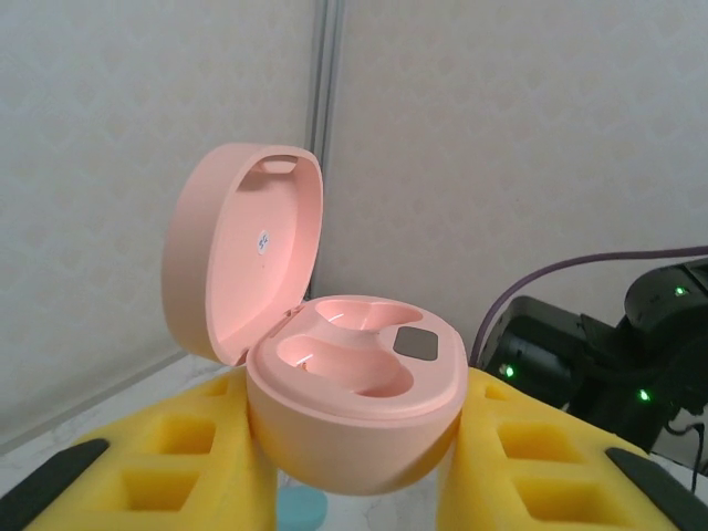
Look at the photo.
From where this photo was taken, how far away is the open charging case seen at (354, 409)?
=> About 61 millimetres.
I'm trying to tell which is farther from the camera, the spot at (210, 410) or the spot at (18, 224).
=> The spot at (18, 224).
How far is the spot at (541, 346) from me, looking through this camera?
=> About 294 millimetres.
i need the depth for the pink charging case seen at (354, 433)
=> About 60 millimetres.
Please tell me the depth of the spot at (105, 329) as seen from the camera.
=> About 553 millimetres.
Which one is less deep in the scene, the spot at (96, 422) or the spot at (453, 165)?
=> The spot at (96, 422).
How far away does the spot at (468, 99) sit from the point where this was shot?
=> About 650 millimetres.
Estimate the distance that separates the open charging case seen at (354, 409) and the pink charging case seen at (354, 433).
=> About 3 millimetres.
